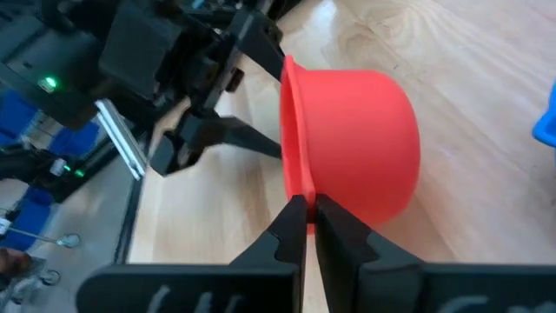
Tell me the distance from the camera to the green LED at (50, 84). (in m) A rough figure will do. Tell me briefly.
Somewhere near 0.2 m.
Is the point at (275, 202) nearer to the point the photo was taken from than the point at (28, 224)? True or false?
True.
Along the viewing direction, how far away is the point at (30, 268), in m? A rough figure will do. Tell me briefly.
About 2.3 m from the camera.
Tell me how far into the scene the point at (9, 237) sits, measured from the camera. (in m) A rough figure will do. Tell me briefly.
Close to 2.2 m.
